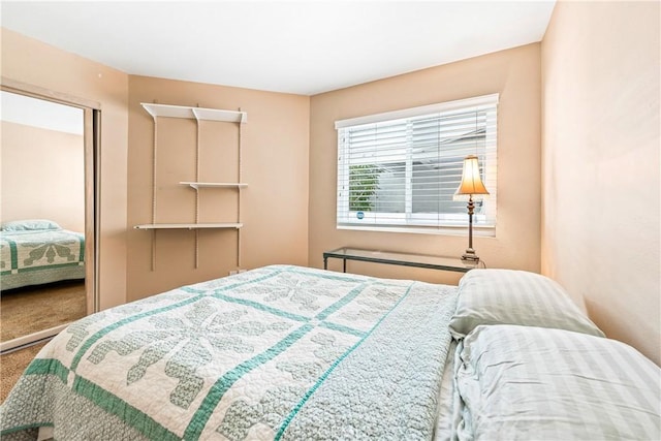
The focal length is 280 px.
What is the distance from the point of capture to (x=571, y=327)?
903mm

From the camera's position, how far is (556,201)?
1.74 meters

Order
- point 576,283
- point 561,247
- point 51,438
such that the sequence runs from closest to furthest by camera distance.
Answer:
point 51,438 < point 576,283 < point 561,247

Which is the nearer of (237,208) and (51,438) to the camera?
(51,438)

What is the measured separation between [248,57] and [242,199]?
137 centimetres

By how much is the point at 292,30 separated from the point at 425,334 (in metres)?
2.20

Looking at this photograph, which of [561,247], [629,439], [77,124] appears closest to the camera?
[629,439]

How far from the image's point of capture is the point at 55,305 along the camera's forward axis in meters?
2.52

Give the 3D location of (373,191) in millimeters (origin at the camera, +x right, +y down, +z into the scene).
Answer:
(445, -300, 2936)

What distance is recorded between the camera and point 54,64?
2348 millimetres

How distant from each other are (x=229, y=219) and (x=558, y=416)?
2985 millimetres

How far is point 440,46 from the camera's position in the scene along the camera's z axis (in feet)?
7.36

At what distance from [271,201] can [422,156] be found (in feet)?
5.49

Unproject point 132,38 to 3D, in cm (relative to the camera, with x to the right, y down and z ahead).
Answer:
(-155, -143, 222)

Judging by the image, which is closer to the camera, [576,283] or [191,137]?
[576,283]

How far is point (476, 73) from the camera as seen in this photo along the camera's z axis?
2375 millimetres

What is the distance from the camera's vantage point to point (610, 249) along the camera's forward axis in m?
1.00

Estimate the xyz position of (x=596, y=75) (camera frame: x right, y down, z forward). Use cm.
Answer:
(108, -59, 115)

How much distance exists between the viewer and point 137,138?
2840mm

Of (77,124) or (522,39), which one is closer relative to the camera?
(522,39)

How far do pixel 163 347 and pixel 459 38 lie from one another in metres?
2.63

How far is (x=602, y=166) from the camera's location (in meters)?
1.08

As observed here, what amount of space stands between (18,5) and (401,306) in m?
3.07
